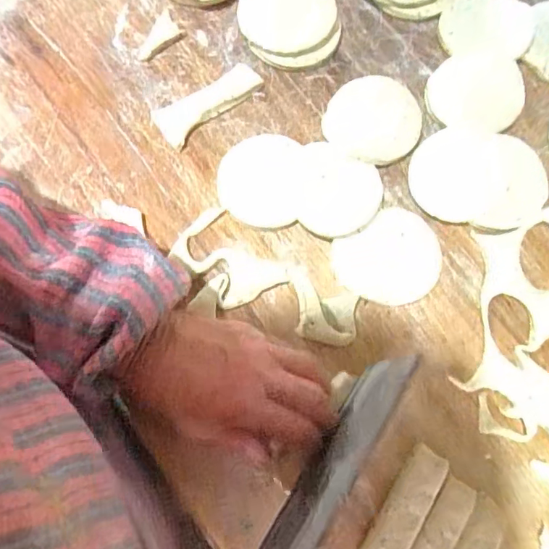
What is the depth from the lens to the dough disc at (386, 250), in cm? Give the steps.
Edge pixels: (330, 256), (442, 256)
Physical size across the view ≈ 8.5 cm
Size in pixels = 442 - 330 = 112 px
Focal length ≈ 500 px
Distance from the camera = focal length × physical size / size in pixels = 500 × 8.5 / 112 = 37.9 cm
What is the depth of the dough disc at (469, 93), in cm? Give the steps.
Edge pixels: (424, 93), (525, 93)
Physical size across the view ≈ 8.1 cm
Size in pixels = 525 - 424 = 101 px
Distance from the camera = focal length × physical size / size in pixels = 500 × 8.1 / 101 = 40.1 cm
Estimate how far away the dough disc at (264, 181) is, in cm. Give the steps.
Edge pixels: (261, 134), (261, 228)
Physical size across the view ≈ 7.4 cm
Size in pixels = 228 - 134 = 94 px
Distance from the camera = focal length × physical size / size in pixels = 500 × 7.4 / 94 = 39.4 cm
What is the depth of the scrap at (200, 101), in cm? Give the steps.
Edge pixels: (161, 134), (249, 66)
Physical size across the view ≈ 9.0 cm
Size in pixels = √((249 - 161)² + (134 - 66)²) = 111 px
Distance from the camera = focal length × physical size / size in pixels = 500 × 9.0 / 111 = 40.5 cm
